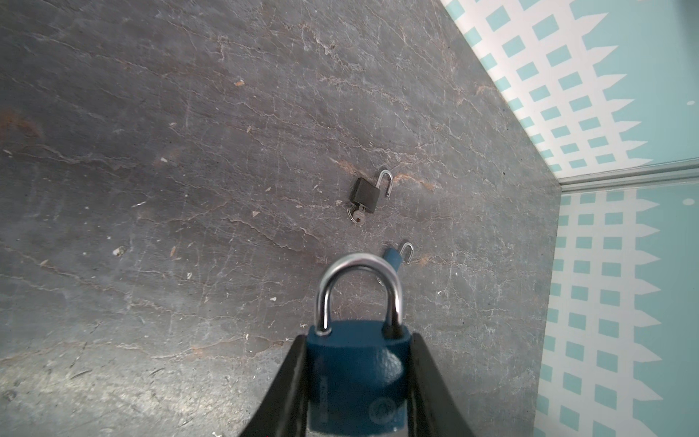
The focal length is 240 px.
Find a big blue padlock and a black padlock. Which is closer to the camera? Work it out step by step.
Big blue padlock: at (358, 351), depth ≈ 7.8 cm
Black padlock: at (365, 196), depth ≈ 27.9 cm
Compare the depths: 7.8 < 27.9
Closer to the camera: big blue padlock
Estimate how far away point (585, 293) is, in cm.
55.7
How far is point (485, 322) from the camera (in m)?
0.415
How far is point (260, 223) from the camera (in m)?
0.225
